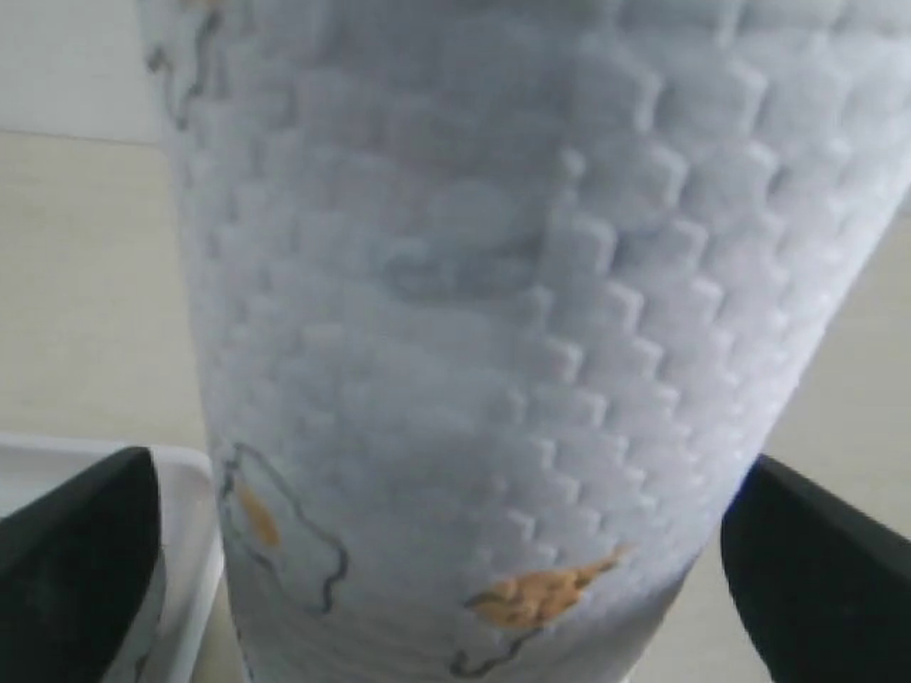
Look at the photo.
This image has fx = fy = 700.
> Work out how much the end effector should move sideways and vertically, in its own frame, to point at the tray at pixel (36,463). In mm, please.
It's 163mm to the left and 82mm down.
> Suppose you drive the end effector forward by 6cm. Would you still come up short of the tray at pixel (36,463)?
yes
